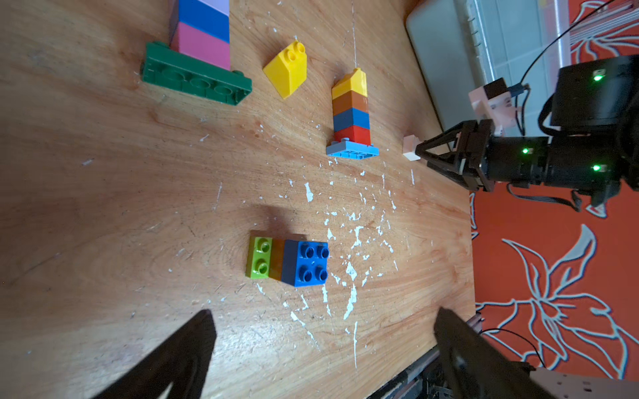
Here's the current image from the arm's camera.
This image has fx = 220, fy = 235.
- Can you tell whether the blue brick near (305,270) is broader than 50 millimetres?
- Nope
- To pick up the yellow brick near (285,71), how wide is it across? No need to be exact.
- That'd be about 41 millimetres.
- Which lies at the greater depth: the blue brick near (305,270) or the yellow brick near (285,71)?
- The yellow brick, by depth.
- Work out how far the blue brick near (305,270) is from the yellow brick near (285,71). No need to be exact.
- About 163 millimetres.
